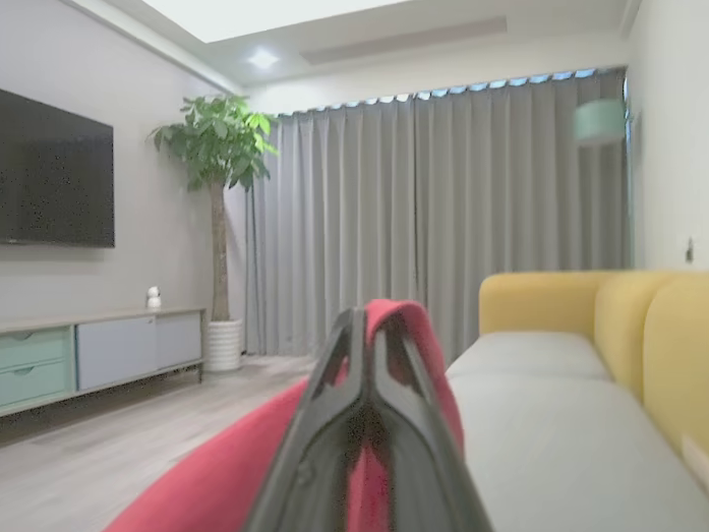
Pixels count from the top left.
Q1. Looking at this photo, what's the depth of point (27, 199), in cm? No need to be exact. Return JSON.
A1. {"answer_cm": 246}

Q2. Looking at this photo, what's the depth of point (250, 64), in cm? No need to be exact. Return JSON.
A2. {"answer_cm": 415}

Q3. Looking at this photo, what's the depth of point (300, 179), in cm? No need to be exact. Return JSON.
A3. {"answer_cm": 436}

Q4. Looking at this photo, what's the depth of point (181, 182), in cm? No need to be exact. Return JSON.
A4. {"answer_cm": 369}

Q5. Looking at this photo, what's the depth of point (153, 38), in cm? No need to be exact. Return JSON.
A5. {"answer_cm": 341}

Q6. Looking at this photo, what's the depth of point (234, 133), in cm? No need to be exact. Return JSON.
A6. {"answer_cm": 355}

